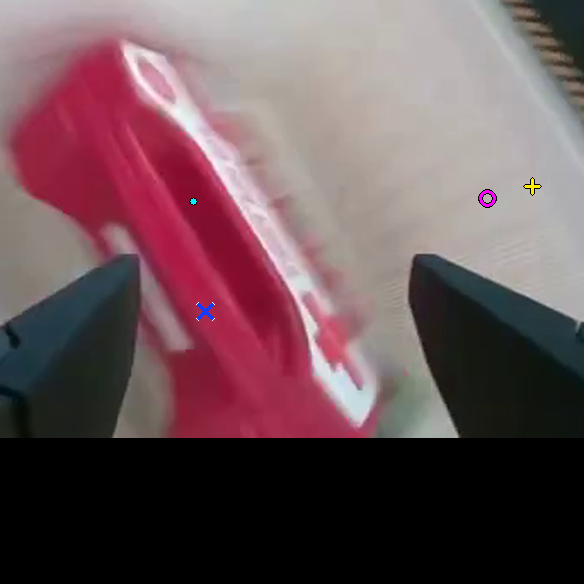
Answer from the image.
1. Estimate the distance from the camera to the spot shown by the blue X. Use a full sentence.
Along the camera's viewing axis, the spot shown by the blue X is 24.8 cm out.
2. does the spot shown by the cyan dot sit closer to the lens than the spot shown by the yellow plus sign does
Yes
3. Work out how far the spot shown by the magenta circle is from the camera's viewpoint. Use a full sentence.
Seen from the camera, the spot shown by the magenta circle lies at a depth of 33.0 cm.
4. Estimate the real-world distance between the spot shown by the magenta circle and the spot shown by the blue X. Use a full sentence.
As the crow flies, the spot shown by the magenta circle to the spot shown by the blue X is 18.0 cm.
